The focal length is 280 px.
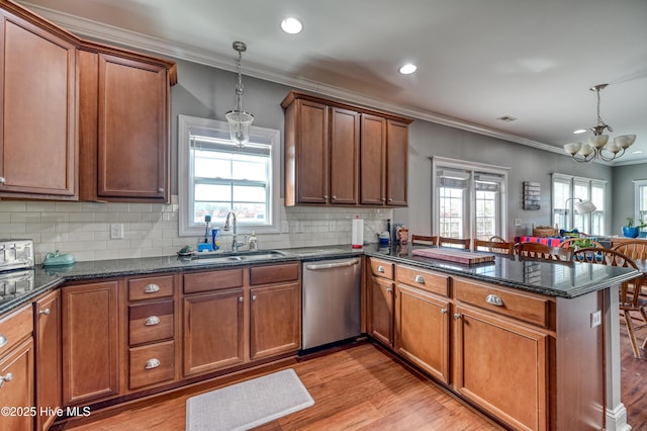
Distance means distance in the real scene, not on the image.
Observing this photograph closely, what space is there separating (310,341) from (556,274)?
1906 mm

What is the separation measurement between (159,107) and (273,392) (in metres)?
2.32

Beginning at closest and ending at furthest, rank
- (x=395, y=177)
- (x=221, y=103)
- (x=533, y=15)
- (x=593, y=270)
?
1. (x=593, y=270)
2. (x=533, y=15)
3. (x=221, y=103)
4. (x=395, y=177)

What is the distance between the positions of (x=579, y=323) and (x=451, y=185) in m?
3.27

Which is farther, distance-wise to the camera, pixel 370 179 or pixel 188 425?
pixel 370 179

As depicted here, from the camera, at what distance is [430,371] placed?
2119 mm

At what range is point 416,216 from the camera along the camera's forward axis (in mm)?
4113

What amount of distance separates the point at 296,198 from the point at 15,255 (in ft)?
6.70

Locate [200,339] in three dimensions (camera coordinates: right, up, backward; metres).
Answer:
(-0.92, -0.93, -2.13)

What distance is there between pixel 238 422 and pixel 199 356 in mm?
593

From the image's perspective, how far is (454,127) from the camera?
14.8 feet

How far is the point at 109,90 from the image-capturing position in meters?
2.09

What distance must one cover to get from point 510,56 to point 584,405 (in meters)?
2.77

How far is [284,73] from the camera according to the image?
3018 millimetres

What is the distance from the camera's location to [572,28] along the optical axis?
222 cm

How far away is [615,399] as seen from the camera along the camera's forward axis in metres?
1.67

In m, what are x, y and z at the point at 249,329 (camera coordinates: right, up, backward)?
(-0.60, -0.92, -2.31)

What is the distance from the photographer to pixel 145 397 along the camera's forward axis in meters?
2.03

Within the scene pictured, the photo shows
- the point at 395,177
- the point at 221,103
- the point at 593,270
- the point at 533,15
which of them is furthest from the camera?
the point at 395,177

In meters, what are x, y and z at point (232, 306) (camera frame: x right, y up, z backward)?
(-0.72, -0.71, -2.23)

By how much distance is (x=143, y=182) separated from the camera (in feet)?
7.17

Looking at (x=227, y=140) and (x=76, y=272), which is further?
(x=227, y=140)

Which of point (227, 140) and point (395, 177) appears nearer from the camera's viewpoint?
point (227, 140)
